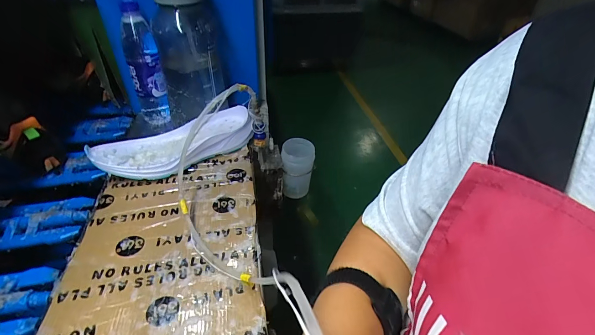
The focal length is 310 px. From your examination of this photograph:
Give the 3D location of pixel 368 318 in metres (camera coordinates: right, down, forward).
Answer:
(0.052, 0.111, 0.228)

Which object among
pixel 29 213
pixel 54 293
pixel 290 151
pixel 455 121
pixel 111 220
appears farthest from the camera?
pixel 290 151

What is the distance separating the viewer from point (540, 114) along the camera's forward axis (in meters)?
0.174

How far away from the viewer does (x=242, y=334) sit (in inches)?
12.74

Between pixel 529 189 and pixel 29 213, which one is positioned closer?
pixel 529 189

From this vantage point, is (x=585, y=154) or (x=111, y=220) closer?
(x=585, y=154)

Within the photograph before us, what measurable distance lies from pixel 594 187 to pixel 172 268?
1.292 ft

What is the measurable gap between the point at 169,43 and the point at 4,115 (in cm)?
28.5

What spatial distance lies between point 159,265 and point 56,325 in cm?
11.0

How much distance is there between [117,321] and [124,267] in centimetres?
6.9

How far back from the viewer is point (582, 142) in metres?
0.155

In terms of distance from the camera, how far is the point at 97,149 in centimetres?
50.5

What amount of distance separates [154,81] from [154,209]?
27.5cm

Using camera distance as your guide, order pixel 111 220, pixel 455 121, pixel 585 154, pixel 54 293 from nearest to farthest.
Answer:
pixel 585 154, pixel 455 121, pixel 54 293, pixel 111 220

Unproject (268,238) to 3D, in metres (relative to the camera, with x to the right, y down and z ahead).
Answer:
(-0.100, 0.243, 1.059)

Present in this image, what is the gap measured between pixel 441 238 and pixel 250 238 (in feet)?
0.898

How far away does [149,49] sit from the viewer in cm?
57.0

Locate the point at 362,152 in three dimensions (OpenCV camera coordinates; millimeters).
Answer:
(476, -108, 2258)

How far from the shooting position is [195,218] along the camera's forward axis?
449 millimetres

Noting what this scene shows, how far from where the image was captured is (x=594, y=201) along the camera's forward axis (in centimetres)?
14.4

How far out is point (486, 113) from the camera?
20.0cm

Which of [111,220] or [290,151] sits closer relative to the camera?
[111,220]

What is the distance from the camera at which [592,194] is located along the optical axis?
14.5cm
